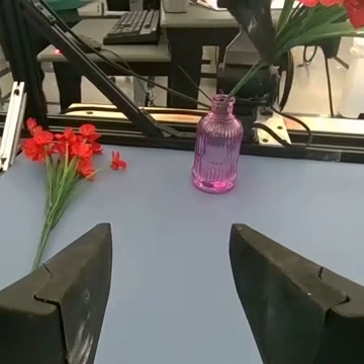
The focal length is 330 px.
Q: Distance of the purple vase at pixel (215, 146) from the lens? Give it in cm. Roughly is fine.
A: 43 centimetres
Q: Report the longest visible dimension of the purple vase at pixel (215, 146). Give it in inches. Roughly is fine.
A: 5 inches
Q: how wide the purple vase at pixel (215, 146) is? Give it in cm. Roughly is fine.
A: 6 centimetres
